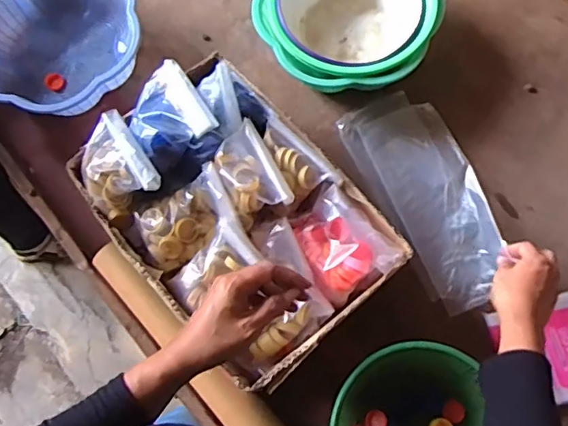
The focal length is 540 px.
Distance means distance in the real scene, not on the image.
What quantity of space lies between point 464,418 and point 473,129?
1.317ft

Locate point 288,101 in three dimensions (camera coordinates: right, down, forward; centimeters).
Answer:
(0.7, -17.1, 83.6)

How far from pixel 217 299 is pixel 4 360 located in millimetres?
1202

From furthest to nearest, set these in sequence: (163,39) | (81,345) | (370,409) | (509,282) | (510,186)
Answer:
(81,345)
(163,39)
(510,186)
(370,409)
(509,282)

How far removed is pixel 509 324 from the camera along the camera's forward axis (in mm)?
579

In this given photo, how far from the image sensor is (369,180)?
0.801m

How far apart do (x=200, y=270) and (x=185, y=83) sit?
228mm

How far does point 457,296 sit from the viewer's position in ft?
2.422

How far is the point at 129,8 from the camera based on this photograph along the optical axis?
2.606 ft

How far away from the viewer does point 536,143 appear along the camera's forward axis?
776 mm

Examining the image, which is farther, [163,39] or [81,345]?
[81,345]

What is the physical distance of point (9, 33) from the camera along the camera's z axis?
83.7 centimetres

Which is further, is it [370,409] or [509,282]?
[370,409]

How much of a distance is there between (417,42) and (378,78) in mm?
76

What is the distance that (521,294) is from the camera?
604 mm

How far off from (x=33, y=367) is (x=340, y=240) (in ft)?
3.729

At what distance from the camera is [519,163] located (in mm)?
769

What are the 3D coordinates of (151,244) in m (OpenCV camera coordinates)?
(-0.161, 0.038, 0.659)

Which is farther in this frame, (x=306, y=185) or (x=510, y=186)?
(x=510, y=186)

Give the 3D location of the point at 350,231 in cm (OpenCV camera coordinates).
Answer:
(7.7, 2.1, 63.5)

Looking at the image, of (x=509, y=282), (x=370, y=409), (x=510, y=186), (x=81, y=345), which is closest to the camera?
(x=509, y=282)

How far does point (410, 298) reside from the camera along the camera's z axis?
74.2 cm

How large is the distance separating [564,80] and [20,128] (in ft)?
2.656
